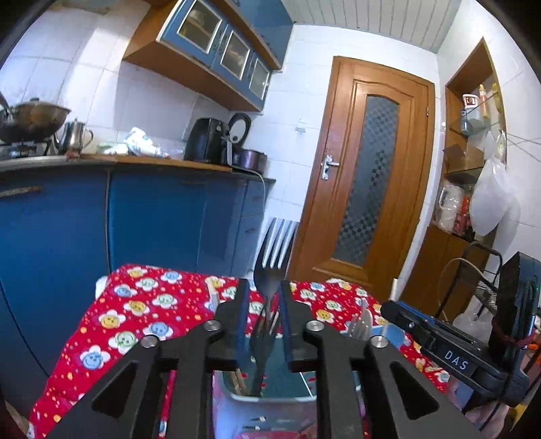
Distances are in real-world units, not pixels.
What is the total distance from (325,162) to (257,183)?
503mm

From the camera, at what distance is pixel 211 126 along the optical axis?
1.04m

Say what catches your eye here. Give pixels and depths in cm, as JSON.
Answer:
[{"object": "fork", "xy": [271, 266], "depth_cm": 14.5}, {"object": "utensil caddy", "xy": [271, 401], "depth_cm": 9.0}]

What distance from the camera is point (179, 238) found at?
2.620 feet

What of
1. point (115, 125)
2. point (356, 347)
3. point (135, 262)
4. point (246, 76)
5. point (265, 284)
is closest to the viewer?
point (356, 347)

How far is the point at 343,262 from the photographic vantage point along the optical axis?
146.3cm

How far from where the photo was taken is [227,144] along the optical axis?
1095 millimetres

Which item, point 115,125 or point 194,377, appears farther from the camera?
point 115,125

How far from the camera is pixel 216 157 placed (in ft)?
3.68

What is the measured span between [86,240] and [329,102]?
63.69 inches

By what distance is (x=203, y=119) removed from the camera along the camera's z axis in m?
1.04

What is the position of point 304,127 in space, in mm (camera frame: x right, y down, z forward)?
(289, -777, 1400)

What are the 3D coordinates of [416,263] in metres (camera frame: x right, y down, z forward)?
(1.027, 0.217, 1.151)

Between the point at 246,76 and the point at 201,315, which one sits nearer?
the point at 201,315

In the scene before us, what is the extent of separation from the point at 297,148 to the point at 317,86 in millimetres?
544

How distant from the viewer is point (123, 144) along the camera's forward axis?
0.54 meters

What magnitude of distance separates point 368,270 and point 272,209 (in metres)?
0.88

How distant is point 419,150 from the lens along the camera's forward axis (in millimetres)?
1119
